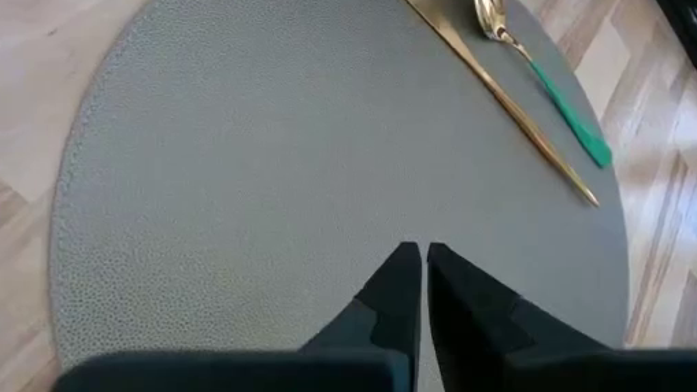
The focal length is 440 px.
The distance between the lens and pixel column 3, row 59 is 0.18 meters.
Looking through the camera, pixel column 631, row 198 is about 0.37 meters away.
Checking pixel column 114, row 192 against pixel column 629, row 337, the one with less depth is pixel column 114, row 192.
